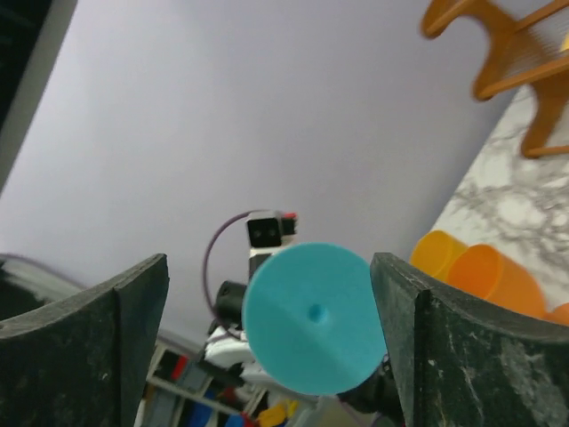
Q: Am I right that the surface at (x=472, y=90) is closer to the camera than the surface at (x=275, y=130), or not? Answer yes or no.
A: yes
Q: What's the camera's distance to the surface at (x=312, y=175)?
A: approximately 0.812m
Q: What is the distance between the camera and the surface at (x=362, y=280)?
A: approximately 0.178m
Q: Less than 1.8m between the lens and the surface at (x=120, y=36)? Answer yes or no.
A: yes
Q: How far is the surface at (x=312, y=175) from the surface at (x=472, y=90)?
A: approximately 0.360m
Q: what is distance of the surface at (x=298, y=133) to the camera
A: approximately 0.790m
Q: Estimate how far from the lens the surface at (x=174, y=332) is.
A: approximately 0.871m
